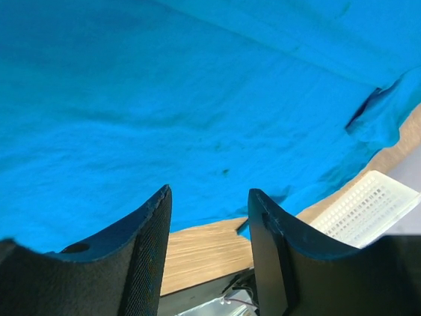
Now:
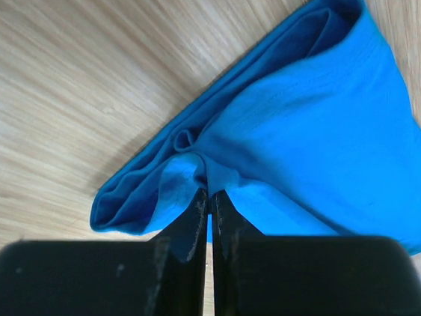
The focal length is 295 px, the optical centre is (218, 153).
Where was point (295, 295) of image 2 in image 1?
on the gripper
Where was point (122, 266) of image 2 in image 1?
on the gripper
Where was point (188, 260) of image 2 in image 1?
on the gripper
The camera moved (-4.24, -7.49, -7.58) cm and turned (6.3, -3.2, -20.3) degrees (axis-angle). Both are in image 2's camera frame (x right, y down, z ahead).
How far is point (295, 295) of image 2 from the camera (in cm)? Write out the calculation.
Same point in image 1: it moves with the camera, so can't triangulate
Depth by eye ≈ 3.0 cm
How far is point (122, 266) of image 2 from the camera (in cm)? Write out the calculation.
Same point in image 1: it moves with the camera, so can't triangulate
Depth by eye ≈ 3.2 cm
